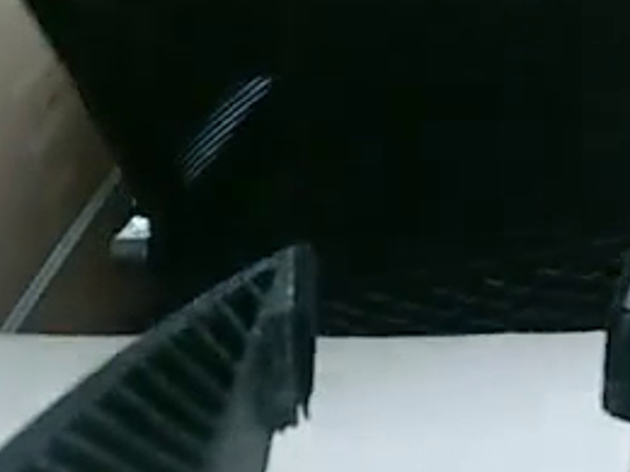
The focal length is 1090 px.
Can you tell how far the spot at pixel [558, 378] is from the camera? The camera is 41.6 cm from the spot at pixel [558, 378].
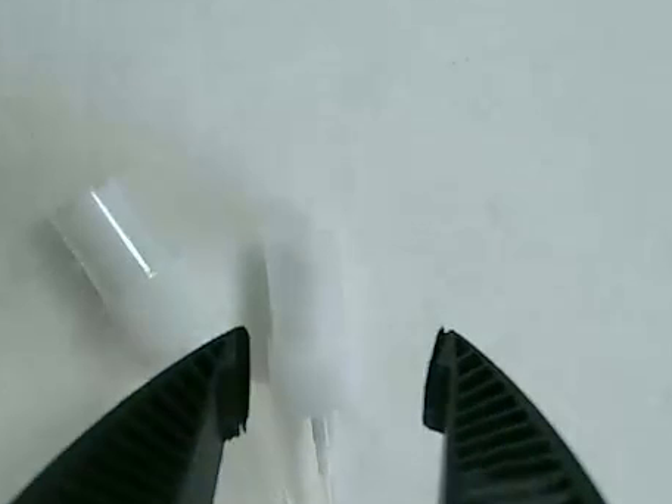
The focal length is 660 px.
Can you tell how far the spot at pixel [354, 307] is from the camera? The camera is 17.2 cm from the spot at pixel [354, 307].
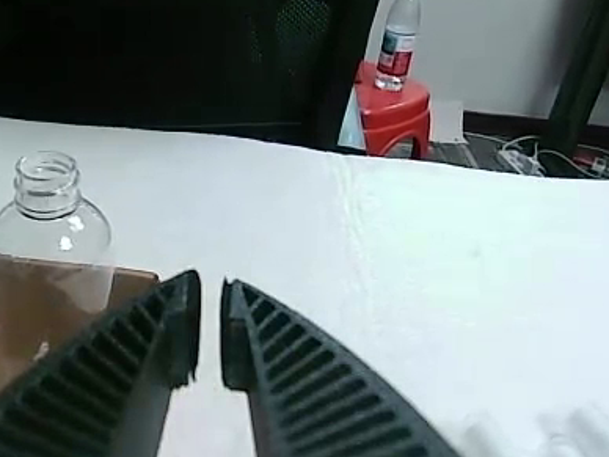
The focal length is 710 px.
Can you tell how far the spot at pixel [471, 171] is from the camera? The camera is 47.3 cm from the spot at pixel [471, 171].
